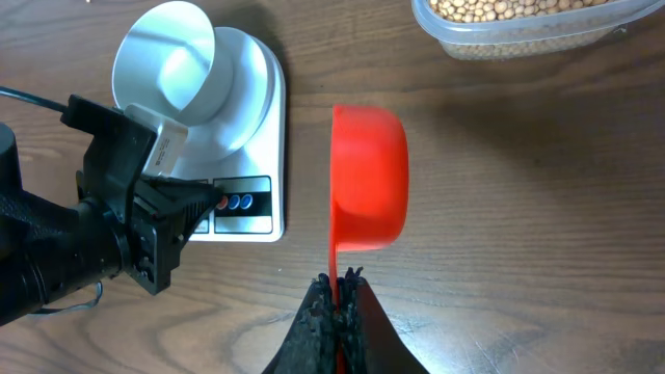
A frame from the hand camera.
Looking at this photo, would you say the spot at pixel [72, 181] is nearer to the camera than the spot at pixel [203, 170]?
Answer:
no
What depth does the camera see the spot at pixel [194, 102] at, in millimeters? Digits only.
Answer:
287
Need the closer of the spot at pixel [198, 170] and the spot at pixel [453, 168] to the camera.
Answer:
spot at pixel [453, 168]
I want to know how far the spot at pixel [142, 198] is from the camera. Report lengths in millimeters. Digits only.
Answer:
244
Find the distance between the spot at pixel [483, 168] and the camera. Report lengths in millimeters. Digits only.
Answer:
276
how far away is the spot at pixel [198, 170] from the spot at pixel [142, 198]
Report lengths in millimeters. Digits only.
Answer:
106
